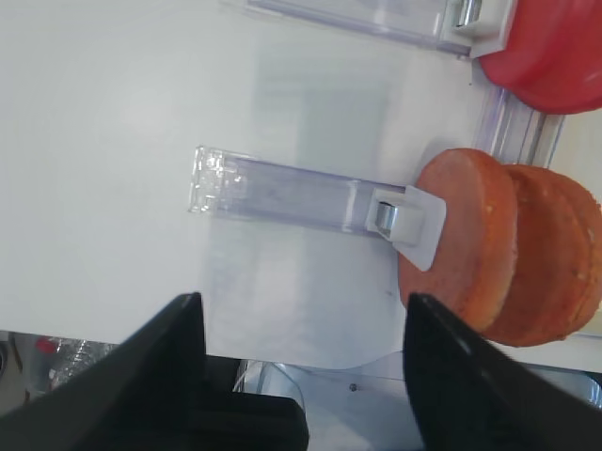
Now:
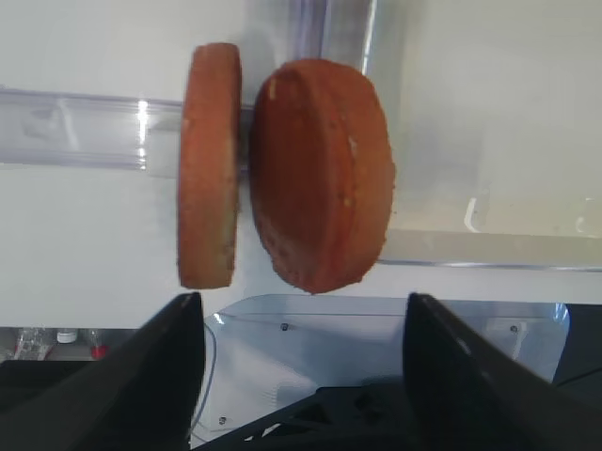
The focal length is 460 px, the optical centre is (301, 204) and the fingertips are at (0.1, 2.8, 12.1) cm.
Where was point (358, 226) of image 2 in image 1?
[589, 295]
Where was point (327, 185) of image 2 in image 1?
[557, 263]
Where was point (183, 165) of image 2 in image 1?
[484, 238]
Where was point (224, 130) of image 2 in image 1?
[512, 215]
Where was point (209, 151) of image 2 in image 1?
[504, 230]
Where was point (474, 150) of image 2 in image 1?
out of view
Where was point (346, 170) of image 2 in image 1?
[582, 252]
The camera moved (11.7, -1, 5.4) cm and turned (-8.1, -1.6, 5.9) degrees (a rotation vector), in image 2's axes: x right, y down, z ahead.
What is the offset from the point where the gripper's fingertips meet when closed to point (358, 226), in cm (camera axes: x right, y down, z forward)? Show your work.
Same point in image 1: (589, 295)
Lens distortion: small
With the camera's turn undone = (589, 295) rotated by (8.1, 1.6, -5.9) degrees = (608, 199)
Disparity in x = 608 − 358 = 250 px
Pixels from centre = 608 − 301 = 307 px
Depth = (focal length × move right − pixels from centre × move ahead) ÷ disparity = (460 × 11.7 − 307 × 5.4) ÷ 250 = (5382 − 1657.8) ÷ 250 = 3724.2 ÷ 250 = 14.9 cm
Right of the camera = (x − centre x) × depth ÷ focal length = (358 − 301) × 14.9 ÷ 460 = 1.8 cm
Down from the camera = (y − centre y) × depth ÷ focal length = (226 − 204) × 14.9 ÷ 460 = 0.7 cm
From the fingertips = (right, down, depth) − fingertips = (1.8, 0.7, 14.9) − (0.1, 2.8, 12.1) = (1.7, -2.1, 2.8) cm
Is that point where the fingertips would close? no
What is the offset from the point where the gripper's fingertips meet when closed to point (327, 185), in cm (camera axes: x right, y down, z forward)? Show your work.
Same point in image 1: (557, 263)
Lens distortion: small
With the camera's turn undone = (557, 263) rotated by (8.1, 1.6, -5.9) degrees = (574, 171)
Disparity in x = 574 − 327 = 247 px
Pixels from centre = 574 − 301 = 273 px
Depth = (focal length × move right − pixels from centre × move ahead) ÷ disparity = (460 × 11.7 − 273 × 5.4) ÷ 247 = (5382 − 1474.2) ÷ 247 = 3907.8 ÷ 247 = 15.8 cm
Right of the camera = (x − centre x) × depth ÷ focal length = (327 − 301) × 15.8 ÷ 460 = 0.9 cm
Down from the camera = (y − centre y) × depth ÷ focal length = (185 − 204) × 15.8 ÷ 460 = -0.7 cm
From the fingertips = (right, down, depth) − fingertips = (0.9, -0.7, 15.8) − (0.1, 2.8, 12.1) = (0.8, -3.5, 3.7) cm
Is that point where the fingertips would close? no
